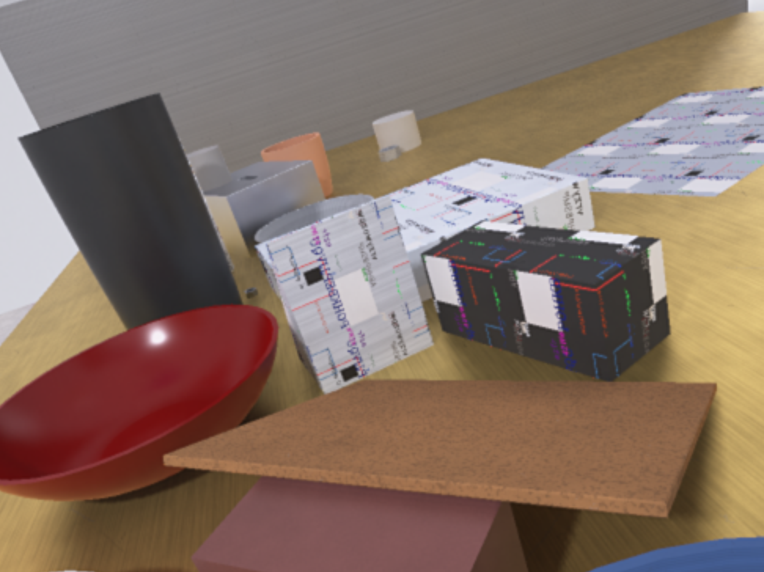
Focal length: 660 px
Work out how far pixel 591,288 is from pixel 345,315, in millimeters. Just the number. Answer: 135
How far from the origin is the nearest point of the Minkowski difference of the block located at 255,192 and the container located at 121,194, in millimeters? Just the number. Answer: 116
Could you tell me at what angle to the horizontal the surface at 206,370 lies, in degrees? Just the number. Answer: 36
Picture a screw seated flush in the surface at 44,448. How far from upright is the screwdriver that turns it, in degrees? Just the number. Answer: 41
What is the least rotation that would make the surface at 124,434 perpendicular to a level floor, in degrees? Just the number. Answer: 89
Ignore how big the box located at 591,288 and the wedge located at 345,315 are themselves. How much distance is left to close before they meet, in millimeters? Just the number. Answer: 11
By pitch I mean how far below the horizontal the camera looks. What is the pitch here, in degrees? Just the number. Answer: 21
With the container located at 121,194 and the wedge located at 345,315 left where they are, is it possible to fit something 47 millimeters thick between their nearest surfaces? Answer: Yes.
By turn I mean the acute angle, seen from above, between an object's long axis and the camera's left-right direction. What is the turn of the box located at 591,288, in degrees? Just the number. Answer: 54
